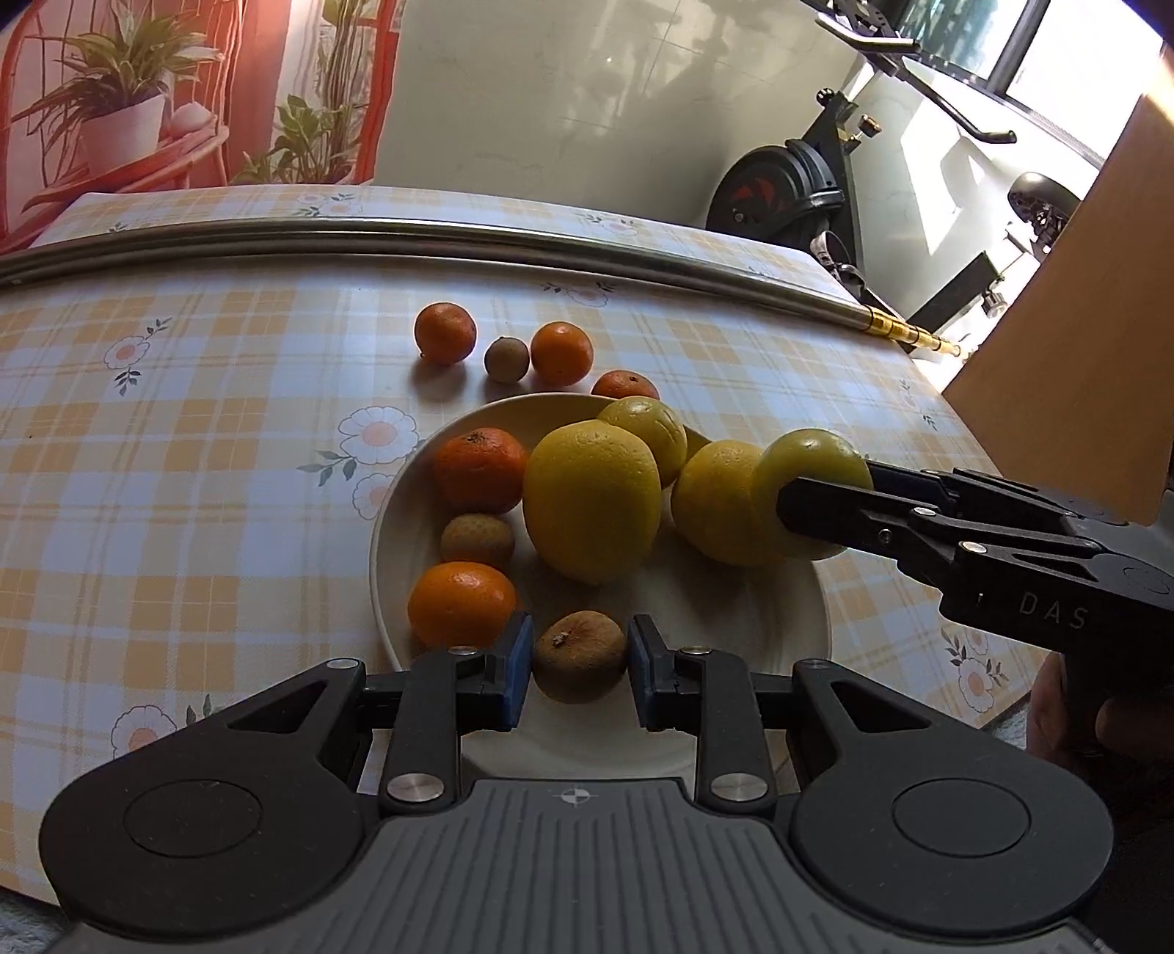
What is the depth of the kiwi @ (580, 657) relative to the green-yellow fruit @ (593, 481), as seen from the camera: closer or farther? closer
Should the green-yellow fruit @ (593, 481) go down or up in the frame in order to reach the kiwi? down
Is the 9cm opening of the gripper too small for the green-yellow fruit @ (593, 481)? nope
